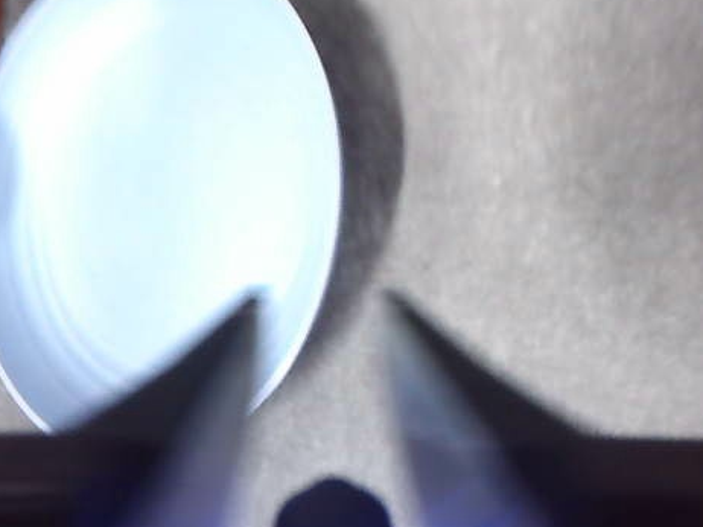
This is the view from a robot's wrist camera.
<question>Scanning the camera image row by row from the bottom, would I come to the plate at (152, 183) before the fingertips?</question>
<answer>No.</answer>
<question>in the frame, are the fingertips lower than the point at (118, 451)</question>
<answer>No.</answer>
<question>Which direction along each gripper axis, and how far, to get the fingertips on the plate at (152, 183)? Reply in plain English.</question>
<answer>Using the gripper's own axes, the move from the fingertips to the plate at (152, 183) is 71mm left, 36mm down and 160mm forward.</answer>
